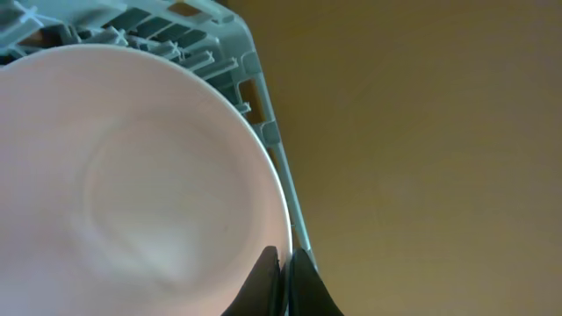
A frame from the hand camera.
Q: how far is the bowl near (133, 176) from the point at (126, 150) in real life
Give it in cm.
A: 1.3 cm
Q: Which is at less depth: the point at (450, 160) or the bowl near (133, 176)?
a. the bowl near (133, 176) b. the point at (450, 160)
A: a
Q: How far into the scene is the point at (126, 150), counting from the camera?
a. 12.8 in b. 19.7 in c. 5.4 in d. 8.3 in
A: c
